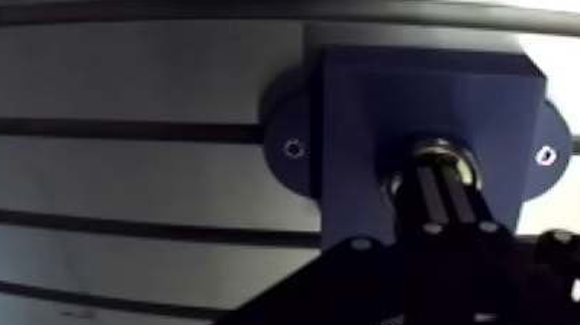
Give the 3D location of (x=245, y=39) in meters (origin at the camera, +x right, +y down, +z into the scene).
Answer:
(-0.016, -0.044, 0.197)

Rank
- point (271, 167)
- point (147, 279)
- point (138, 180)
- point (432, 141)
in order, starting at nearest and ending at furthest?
point (432, 141)
point (271, 167)
point (138, 180)
point (147, 279)

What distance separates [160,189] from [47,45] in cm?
7.7

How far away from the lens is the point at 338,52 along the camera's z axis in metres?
0.185

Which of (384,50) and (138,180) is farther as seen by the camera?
(138,180)

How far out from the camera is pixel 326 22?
191 millimetres

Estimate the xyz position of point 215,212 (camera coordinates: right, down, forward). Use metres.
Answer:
(-0.032, 0.021, 0.235)

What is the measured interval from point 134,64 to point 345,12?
82 mm

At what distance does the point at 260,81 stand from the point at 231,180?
4.5 centimetres

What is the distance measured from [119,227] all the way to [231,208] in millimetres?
59

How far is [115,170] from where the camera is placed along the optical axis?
9.08 inches

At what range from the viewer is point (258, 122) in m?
0.213

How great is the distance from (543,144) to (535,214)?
0.042 metres

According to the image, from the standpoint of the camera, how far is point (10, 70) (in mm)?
212

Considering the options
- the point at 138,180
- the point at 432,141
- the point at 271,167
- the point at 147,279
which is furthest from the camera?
the point at 147,279

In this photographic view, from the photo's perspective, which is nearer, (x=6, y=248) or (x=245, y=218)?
(x=245, y=218)

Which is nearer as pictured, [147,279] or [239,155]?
[239,155]

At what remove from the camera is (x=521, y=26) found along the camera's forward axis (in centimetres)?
18.8

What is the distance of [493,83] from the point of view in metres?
0.171

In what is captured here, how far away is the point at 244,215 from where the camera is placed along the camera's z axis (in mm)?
235

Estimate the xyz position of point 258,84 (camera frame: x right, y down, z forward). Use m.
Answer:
(-0.012, -0.029, 0.205)

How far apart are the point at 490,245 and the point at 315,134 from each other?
8.7 centimetres

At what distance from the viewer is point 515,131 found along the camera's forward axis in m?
0.178
